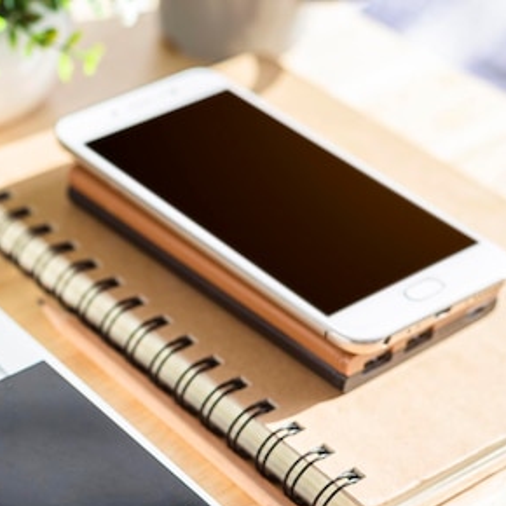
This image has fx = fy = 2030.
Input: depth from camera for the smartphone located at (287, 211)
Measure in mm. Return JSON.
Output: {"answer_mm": 682}
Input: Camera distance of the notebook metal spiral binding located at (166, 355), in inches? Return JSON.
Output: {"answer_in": 26}
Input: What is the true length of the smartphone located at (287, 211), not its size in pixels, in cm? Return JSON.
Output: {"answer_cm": 15}
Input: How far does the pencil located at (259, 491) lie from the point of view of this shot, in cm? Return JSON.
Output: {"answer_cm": 63}
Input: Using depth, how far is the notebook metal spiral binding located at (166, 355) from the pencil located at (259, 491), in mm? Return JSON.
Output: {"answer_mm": 58}
